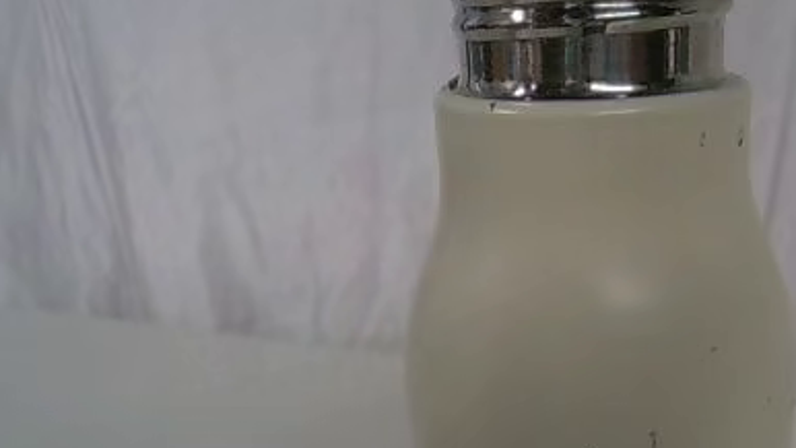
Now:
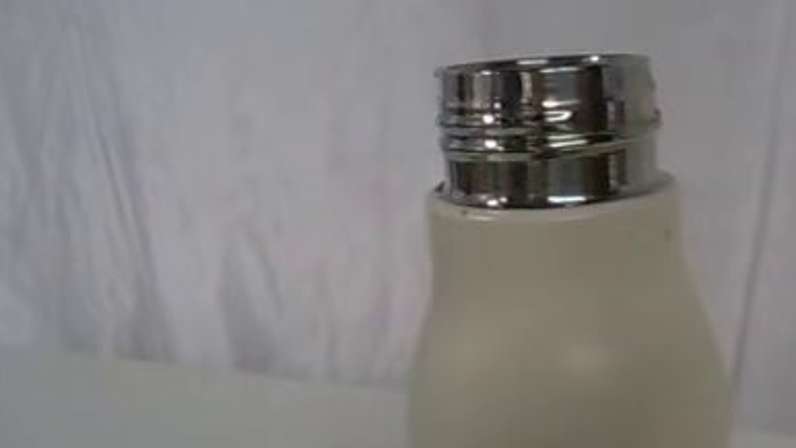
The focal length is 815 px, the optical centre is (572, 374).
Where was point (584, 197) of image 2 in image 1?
[635, 86]
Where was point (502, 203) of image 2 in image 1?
[531, 92]
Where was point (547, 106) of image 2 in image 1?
out of view
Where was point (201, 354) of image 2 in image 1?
[180, 314]
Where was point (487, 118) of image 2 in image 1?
out of view
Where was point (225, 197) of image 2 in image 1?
[206, 147]
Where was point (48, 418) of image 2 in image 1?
[16, 377]
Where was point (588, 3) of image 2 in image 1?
out of view
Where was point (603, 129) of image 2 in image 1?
out of view
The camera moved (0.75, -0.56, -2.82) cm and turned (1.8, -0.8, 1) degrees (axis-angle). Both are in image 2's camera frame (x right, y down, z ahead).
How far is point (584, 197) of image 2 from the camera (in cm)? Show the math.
Same point in image 1: (635, 86)
Lens distortion: small
Without the rotation = (635, 86) rotated by (-1.8, 0.8, -1) degrees = (641, 113)
Parallax in y = 113 - 197 = -84 px
Pixels from centre = 113 - 374 = -261 px
Depth = (focal length * move down - pixels from centre * move ahead) / parallax = (815 * (-0.56) - (-261) * (-2.82)) / (-84) = (-456.4 - 736.02) / (-84) = -1192.42 / (-84) = 14.2 cm
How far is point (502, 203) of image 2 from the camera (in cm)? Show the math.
Same point in image 1: (531, 92)
Lens distortion: small
Without the rotation = (531, 92) rotated by (-1.8, 0.8, -1) degrees = (538, 121)
Parallax in y = 121 - 203 = -82 px
Pixels from centre = 121 - 374 = -253 px
Depth = (focal length * move down - pixels from centre * move ahead) / parallax = (815 * (-0.56) - (-253) * (-2.82)) / (-82) = (-456.4 - 713.46) / (-82) = -1169.86 / (-82) = 14.3 cm
